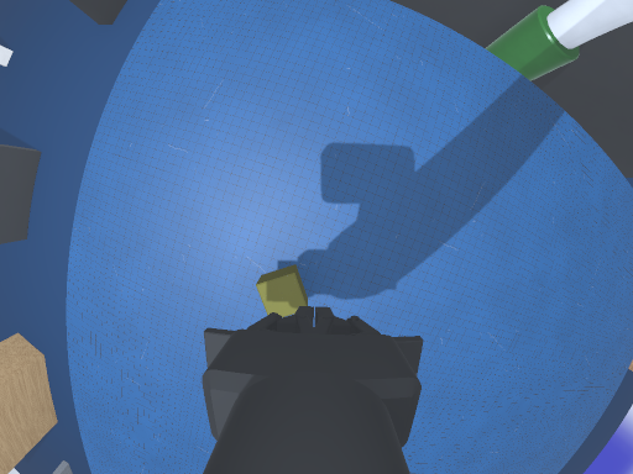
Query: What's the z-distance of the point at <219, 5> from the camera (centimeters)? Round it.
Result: 21 centimeters
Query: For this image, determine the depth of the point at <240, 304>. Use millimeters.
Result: 247 millimeters
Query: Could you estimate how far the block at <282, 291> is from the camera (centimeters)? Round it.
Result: 21 centimeters
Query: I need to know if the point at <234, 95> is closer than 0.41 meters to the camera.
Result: yes
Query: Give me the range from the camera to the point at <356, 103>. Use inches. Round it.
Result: 9 inches
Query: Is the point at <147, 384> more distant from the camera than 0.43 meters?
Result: no
